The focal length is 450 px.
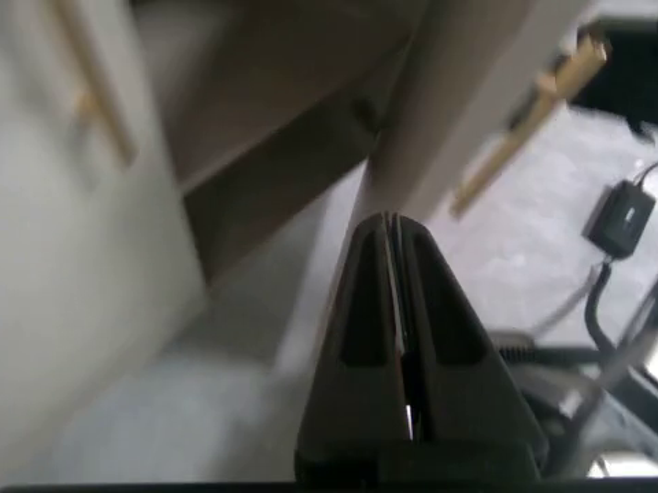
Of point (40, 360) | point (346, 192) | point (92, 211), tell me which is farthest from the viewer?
point (346, 192)

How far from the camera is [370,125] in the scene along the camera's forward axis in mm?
750

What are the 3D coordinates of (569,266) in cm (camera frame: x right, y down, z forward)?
(54.7, 4.5, 97.3)

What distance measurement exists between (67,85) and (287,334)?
62.6 cm

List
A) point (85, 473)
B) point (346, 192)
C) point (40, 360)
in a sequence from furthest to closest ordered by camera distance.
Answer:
point (346, 192) → point (85, 473) → point (40, 360)

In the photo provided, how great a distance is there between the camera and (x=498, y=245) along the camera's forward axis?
95.9cm

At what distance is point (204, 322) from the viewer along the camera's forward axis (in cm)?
79.4

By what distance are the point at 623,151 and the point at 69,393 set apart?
1.329m

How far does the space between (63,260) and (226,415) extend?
477mm

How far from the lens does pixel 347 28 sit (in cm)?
56.7

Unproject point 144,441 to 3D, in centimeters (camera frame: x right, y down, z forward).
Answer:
(-28.6, 30.5, 70.5)

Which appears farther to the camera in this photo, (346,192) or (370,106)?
(346,192)

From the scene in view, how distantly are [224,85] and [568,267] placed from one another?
0.839 m

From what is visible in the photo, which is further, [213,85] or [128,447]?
[128,447]

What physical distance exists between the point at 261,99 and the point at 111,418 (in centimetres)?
54.6

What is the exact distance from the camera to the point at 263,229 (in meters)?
0.736

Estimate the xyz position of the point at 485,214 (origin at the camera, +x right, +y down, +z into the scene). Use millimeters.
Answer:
(355, -72, 985)

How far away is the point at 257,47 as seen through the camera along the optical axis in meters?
0.531

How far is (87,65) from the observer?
220 mm

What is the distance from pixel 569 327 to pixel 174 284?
79.3 cm

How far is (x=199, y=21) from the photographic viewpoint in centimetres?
53.7

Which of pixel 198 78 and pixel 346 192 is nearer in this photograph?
pixel 198 78

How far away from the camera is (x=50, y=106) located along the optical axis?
23.7 centimetres
